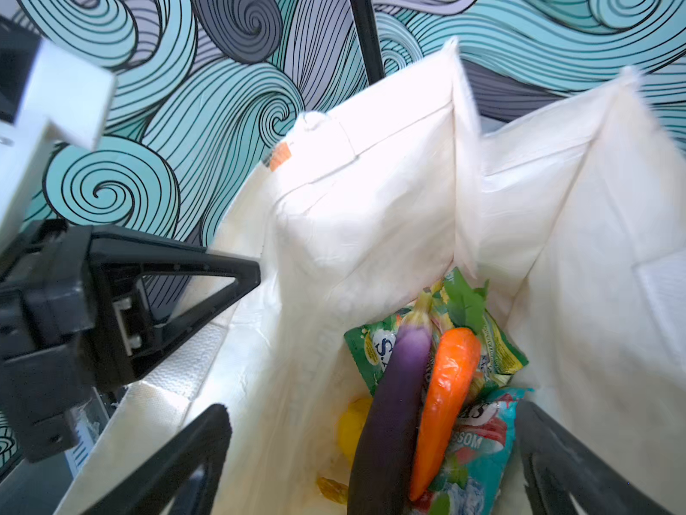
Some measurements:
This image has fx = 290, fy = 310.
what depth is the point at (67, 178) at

approx. 0.406 metres

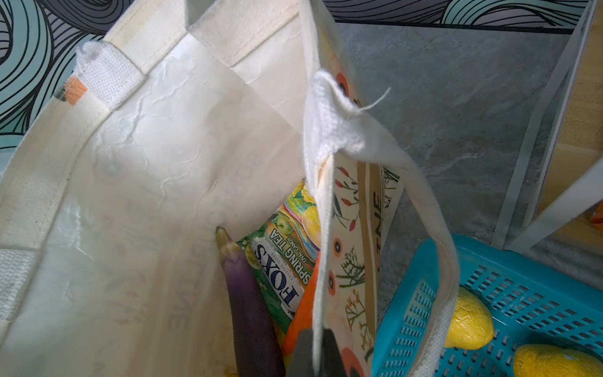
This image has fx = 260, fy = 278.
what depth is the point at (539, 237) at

approx. 0.163 metres

